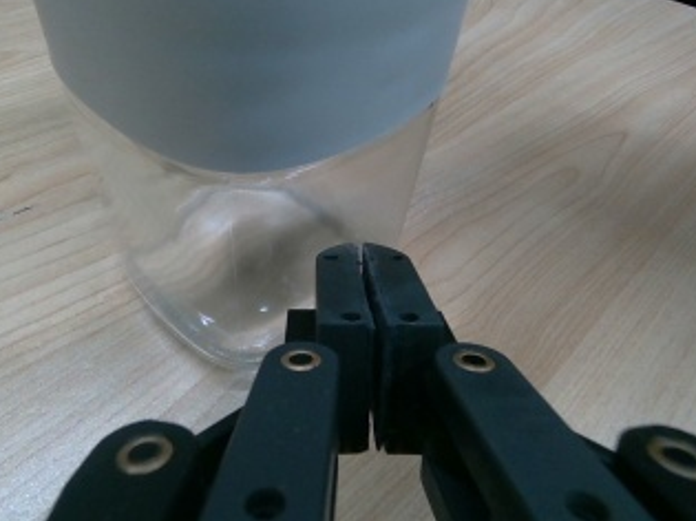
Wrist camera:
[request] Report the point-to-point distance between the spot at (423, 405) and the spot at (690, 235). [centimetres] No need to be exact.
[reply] About 17 centimeters apart.
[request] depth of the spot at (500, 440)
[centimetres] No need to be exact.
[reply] About 6 centimeters from the camera.
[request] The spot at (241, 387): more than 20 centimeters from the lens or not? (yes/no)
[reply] No.
